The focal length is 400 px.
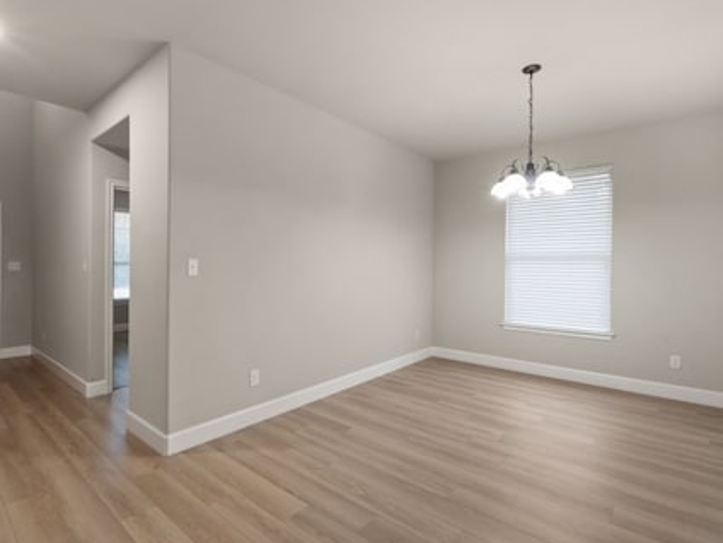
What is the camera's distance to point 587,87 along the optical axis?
331 centimetres

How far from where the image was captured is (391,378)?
14.7 feet

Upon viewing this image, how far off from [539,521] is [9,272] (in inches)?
255

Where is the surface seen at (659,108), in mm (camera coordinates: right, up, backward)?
(2672, 1487, -3725)

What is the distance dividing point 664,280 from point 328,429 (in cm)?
351

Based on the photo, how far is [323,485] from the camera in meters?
2.34

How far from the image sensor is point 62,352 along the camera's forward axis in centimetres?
419

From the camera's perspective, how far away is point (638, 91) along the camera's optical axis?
11.1 feet

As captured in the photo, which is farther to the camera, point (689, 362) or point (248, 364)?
point (689, 362)

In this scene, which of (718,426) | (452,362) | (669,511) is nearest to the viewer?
(669,511)

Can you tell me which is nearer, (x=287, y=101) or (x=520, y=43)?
(x=520, y=43)

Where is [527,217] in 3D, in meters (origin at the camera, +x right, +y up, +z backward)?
(1.93, 0.65, -4.80)

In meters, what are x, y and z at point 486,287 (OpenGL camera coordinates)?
(1.53, -0.19, -5.07)

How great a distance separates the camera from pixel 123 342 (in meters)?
6.45

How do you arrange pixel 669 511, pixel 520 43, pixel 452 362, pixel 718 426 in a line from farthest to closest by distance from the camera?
pixel 452 362 > pixel 718 426 > pixel 520 43 > pixel 669 511

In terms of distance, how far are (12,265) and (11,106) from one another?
214 cm

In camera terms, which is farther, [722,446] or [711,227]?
[711,227]

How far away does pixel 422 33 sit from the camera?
252 centimetres

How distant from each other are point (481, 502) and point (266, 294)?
6.73ft

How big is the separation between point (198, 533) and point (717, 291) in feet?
14.9

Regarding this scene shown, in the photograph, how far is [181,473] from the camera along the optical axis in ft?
7.90

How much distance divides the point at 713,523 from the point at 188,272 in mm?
3261

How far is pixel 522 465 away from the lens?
266cm
